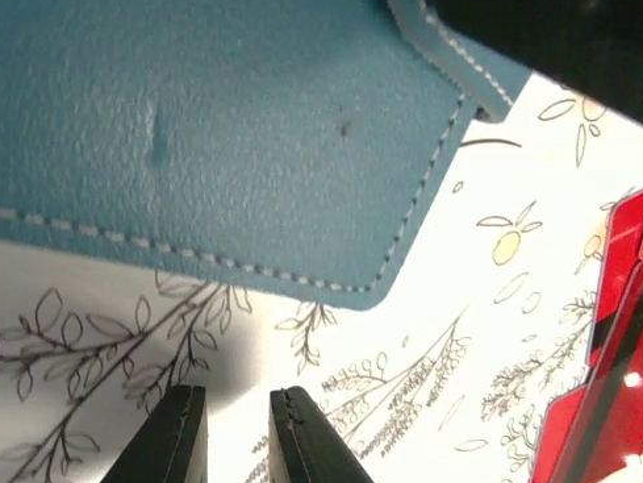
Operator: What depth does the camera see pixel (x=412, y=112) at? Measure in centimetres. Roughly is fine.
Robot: Approx. 8 cm
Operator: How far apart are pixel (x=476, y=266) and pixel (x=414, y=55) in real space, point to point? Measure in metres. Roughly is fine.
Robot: Approx. 0.07 m
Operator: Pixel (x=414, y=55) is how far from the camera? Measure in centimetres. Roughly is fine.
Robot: Approx. 7 cm
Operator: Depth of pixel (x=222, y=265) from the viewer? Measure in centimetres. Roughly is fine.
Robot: Approx. 7 cm
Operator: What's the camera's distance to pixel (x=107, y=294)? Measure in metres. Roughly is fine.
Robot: Approx. 0.08 m
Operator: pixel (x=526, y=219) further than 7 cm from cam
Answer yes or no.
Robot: Yes
